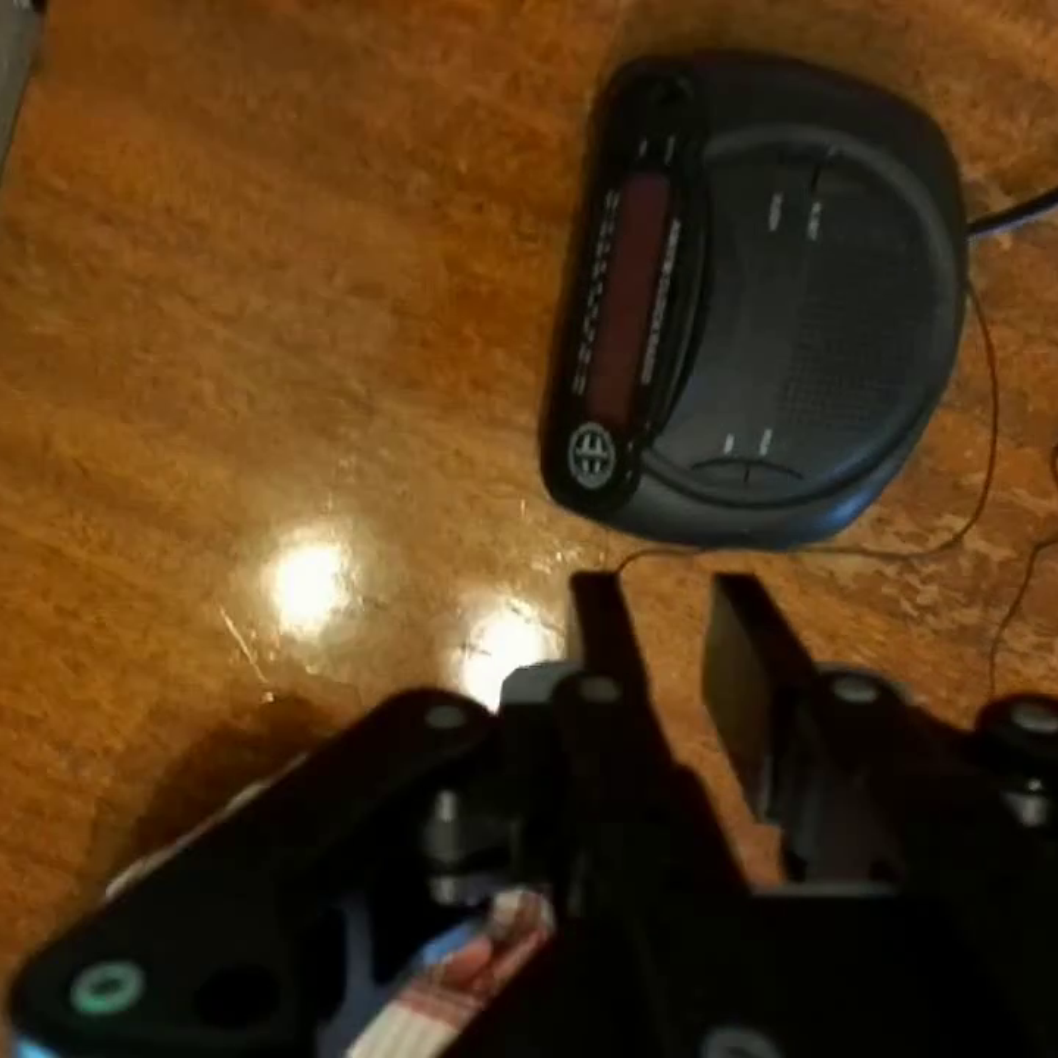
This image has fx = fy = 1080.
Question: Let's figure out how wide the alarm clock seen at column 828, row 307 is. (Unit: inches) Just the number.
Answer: 4.3

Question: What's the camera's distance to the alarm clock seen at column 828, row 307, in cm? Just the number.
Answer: 29.0

